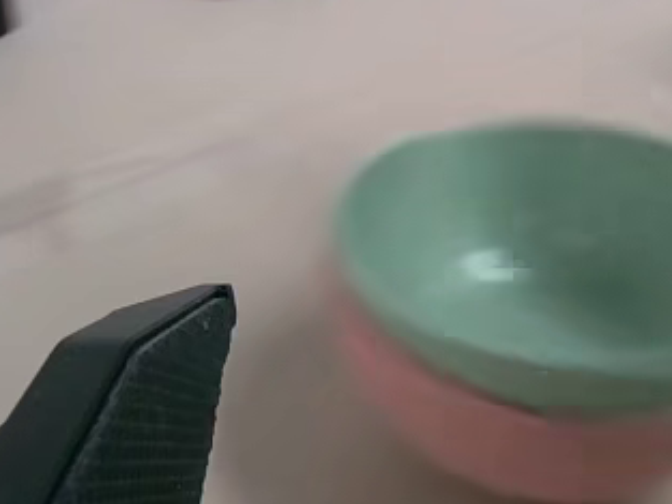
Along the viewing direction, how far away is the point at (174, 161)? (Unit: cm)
The depth is 42.4 cm.
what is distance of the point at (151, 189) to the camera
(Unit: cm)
Estimated at 40.3 cm.
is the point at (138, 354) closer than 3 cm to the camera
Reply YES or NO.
NO
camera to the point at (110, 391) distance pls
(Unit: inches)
It's roughly 2.9 in from the lens.
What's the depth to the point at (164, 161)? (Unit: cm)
The point at (164, 161) sits about 42.4 cm away.
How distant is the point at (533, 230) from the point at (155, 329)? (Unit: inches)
About 8.8 in, straight-line.
